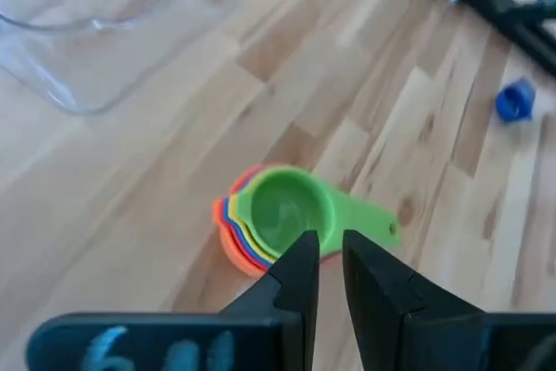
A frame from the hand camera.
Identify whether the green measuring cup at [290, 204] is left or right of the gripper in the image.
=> left
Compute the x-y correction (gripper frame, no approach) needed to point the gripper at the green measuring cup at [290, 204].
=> 0.020 metres left, 0.042 metres down
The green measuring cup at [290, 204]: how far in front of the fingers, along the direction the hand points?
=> approx. 0.136 metres
